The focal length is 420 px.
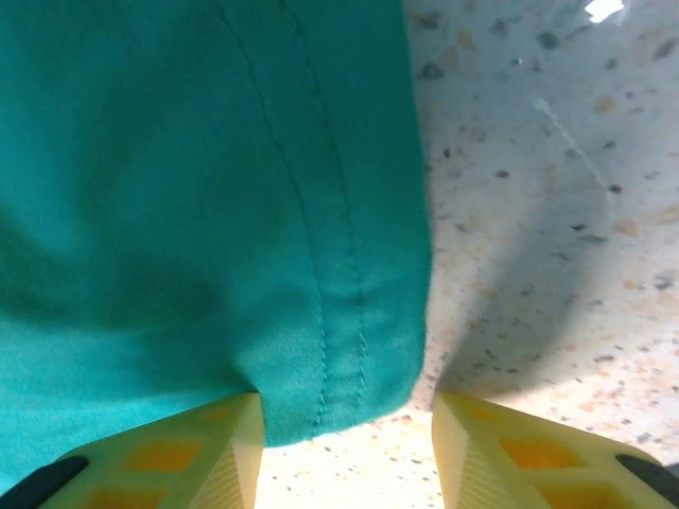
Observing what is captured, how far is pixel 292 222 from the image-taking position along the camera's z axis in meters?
0.061

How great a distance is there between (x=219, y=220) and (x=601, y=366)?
78 millimetres

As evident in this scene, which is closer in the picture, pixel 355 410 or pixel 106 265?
pixel 106 265

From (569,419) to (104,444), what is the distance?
0.096 m

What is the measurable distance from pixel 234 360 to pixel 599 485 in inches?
2.44

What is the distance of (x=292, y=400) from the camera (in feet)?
0.289

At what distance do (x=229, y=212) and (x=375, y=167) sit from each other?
0.022 metres

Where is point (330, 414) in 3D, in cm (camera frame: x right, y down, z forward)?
(-0.2, 3.4, 9.1)

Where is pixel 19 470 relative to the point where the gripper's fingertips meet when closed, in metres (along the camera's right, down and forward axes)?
(-0.088, 0.022, 0.018)

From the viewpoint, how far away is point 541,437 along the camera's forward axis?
70mm

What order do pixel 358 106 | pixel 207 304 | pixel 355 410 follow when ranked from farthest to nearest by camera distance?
pixel 355 410 → pixel 207 304 → pixel 358 106

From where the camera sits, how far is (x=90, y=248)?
0.064 metres

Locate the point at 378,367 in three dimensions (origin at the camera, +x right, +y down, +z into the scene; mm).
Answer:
(7, 21, 81)

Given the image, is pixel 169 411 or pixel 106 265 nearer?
pixel 106 265

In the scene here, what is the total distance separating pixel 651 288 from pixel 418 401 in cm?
5.0

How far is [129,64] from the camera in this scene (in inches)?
1.89

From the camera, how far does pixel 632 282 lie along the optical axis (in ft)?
0.221

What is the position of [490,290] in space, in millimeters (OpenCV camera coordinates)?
(25, 5, 70)

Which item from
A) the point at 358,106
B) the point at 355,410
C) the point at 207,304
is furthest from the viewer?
the point at 355,410

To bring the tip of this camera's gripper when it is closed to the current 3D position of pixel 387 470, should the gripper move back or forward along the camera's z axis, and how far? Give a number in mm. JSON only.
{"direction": "forward", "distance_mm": 25}

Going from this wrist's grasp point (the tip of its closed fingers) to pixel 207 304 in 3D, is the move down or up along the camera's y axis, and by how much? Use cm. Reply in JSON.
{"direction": "up", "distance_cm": 2.7}

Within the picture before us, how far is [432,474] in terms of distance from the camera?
0.118m

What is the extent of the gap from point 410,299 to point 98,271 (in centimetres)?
5.1

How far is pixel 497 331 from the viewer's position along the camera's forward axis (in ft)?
0.252

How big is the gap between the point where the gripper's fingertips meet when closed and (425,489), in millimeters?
54

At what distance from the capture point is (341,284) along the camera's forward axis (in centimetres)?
6.8
